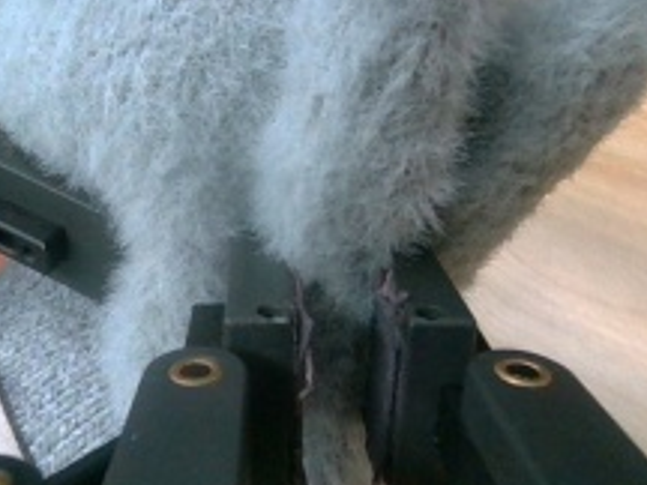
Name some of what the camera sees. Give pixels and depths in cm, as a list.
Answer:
- fur (253, 64): 10.2 cm

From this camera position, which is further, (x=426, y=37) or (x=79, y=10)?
(x=79, y=10)

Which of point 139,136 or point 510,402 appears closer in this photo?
point 510,402

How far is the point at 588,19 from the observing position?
0.087 metres

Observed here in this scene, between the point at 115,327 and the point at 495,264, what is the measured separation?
0.197 meters

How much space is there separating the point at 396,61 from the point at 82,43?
56mm

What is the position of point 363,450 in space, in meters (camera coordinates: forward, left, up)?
(0.098, -0.006, -0.031)

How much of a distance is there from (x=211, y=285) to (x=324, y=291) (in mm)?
25

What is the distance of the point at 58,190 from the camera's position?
0.358ft

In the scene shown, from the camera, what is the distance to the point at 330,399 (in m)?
0.094

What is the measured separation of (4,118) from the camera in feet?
0.371

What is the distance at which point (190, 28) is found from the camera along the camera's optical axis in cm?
10.2

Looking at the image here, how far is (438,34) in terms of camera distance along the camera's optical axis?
3.10 inches

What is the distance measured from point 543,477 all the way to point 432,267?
0.038m

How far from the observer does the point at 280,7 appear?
100mm

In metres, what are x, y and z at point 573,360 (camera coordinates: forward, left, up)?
(0.249, -0.091, -0.043)

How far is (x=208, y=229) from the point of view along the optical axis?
0.109m
